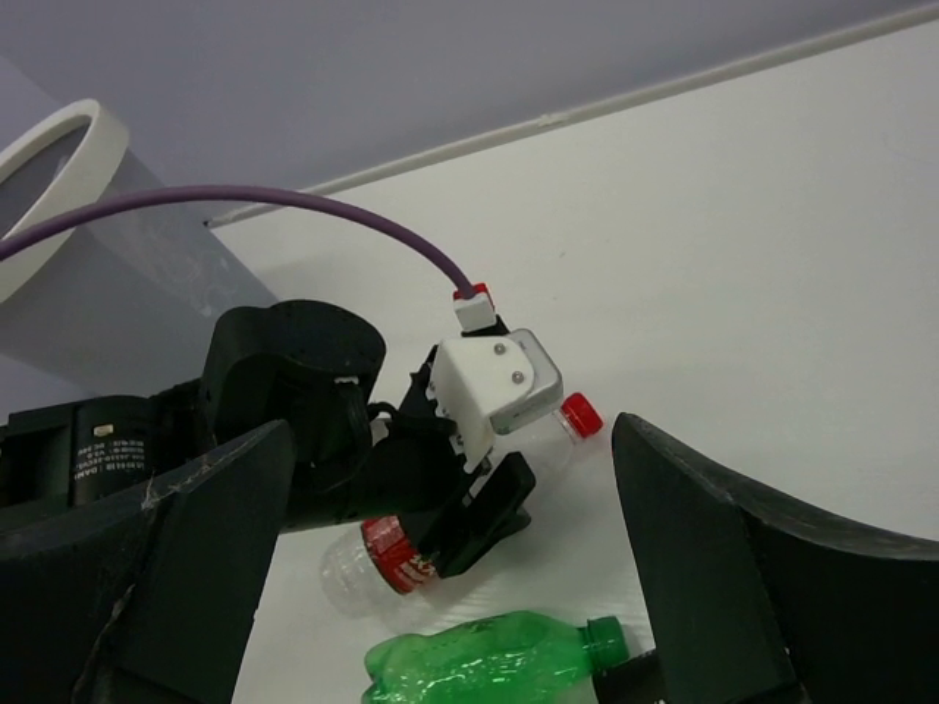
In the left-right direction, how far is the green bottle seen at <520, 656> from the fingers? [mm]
33 mm right
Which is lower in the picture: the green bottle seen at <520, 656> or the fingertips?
the green bottle seen at <520, 656>
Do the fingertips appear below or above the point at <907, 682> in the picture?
above
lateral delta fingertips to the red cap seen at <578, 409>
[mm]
83 mm right
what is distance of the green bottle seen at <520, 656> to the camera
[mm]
333 mm
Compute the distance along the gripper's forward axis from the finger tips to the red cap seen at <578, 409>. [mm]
158 mm
